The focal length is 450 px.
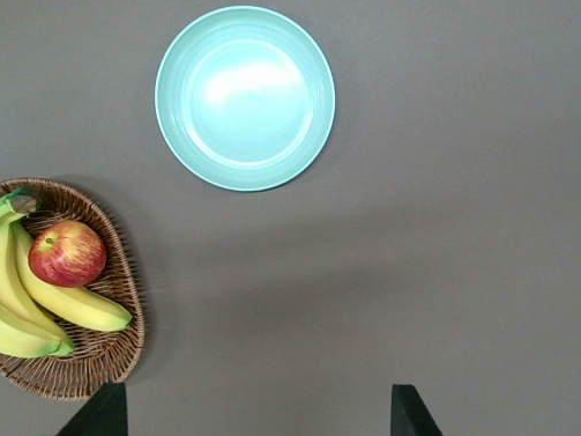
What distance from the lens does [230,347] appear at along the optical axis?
570 millimetres

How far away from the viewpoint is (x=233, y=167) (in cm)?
51.8

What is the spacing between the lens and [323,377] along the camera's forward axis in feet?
1.896

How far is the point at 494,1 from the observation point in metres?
0.499

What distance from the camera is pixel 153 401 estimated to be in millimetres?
583

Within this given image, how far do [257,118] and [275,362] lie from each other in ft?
1.005

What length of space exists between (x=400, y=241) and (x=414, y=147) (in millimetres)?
113

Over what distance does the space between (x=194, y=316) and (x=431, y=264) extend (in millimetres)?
302

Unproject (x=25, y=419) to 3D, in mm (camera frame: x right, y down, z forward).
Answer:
(-353, 268, 586)

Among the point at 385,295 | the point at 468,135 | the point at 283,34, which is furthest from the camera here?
the point at 385,295

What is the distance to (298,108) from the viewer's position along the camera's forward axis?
1.676ft

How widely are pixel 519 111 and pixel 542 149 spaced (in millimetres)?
54

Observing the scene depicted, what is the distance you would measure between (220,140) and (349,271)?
0.221 metres

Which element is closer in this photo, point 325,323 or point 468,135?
point 468,135

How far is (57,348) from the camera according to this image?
19.85 inches

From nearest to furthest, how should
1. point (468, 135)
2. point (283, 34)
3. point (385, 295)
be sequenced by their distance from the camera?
point (283, 34)
point (468, 135)
point (385, 295)

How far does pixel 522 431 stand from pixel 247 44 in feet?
1.996

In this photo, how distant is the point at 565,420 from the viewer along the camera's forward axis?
59.2cm

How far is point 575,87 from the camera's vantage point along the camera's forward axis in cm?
51.6

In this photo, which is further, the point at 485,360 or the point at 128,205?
the point at 485,360

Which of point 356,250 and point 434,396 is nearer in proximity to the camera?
point 356,250

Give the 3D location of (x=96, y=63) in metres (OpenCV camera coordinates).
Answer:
(-0.220, -0.175, 0.506)

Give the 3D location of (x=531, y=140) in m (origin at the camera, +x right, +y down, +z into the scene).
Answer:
(0.284, -0.091, 0.526)
